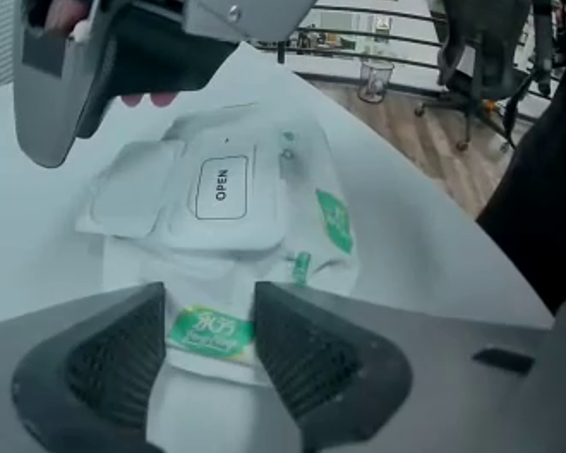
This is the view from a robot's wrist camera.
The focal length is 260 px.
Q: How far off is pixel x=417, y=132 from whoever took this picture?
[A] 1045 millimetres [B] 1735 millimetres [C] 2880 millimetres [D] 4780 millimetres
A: B
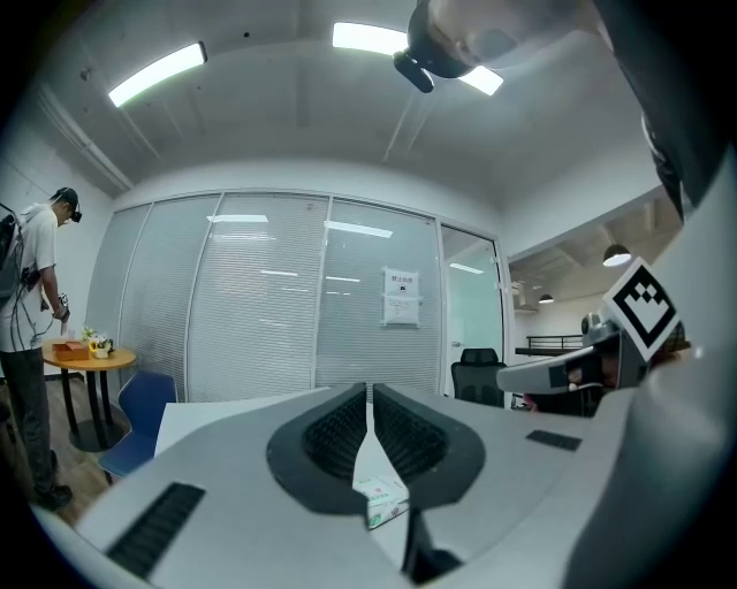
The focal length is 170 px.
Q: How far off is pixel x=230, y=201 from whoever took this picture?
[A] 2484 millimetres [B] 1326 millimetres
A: B
